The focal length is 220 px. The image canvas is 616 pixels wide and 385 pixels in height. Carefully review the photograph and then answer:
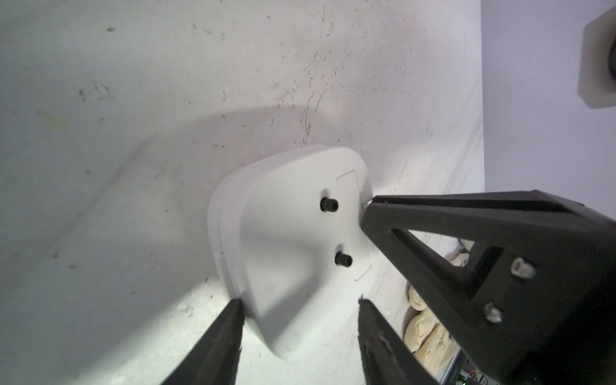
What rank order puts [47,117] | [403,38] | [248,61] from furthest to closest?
1. [403,38]
2. [248,61]
3. [47,117]

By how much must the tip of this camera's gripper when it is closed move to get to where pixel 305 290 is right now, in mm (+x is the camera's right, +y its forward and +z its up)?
(1, 5, 7)

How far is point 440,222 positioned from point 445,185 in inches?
10.26

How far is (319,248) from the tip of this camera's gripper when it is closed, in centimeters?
2.7

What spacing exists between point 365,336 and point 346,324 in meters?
0.108

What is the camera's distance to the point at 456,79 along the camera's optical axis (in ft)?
1.088

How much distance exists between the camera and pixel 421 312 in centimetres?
26.5

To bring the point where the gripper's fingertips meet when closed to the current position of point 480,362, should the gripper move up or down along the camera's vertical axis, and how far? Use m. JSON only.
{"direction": "down", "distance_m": 0.018}

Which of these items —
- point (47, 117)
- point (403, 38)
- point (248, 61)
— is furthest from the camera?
point (403, 38)

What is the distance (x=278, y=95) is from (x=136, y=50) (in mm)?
68

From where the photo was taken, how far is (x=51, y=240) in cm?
7.6

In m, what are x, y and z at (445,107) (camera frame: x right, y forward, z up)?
(0.202, 0.306, 0.110)

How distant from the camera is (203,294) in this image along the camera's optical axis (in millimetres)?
110

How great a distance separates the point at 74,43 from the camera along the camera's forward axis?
7.8 cm

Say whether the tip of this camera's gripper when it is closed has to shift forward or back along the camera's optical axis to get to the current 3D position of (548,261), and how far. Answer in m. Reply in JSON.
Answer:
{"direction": "back", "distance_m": 0.020}

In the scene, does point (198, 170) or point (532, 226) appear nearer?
point (532, 226)

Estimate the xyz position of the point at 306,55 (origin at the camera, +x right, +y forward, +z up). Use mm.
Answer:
(2, 145, 84)

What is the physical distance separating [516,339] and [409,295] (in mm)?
177

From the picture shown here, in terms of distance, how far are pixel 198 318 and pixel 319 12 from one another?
192mm

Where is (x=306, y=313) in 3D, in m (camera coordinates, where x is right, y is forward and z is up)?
(0.001, 0.102, -0.055)

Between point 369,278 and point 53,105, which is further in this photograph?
point 369,278

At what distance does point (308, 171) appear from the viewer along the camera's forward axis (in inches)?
3.93

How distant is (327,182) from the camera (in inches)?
4.25

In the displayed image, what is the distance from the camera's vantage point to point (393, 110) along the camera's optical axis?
21.9 cm

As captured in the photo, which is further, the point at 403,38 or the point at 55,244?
the point at 403,38

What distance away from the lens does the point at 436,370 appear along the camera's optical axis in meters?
0.281

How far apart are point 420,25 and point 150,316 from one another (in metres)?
0.345
